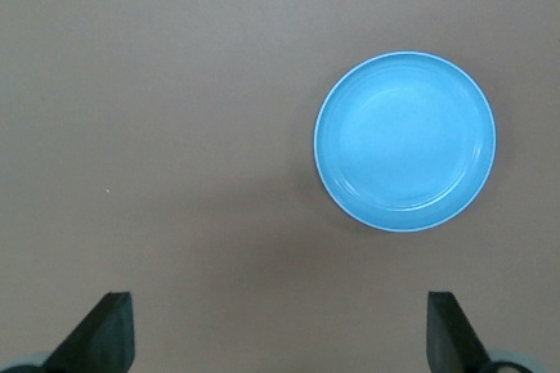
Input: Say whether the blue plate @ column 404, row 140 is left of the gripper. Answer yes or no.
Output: No.
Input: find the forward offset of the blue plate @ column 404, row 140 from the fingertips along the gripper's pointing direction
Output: 39.3 cm.
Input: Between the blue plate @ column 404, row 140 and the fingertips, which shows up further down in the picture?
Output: The fingertips.
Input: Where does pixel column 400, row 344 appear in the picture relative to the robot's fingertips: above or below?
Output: Below.
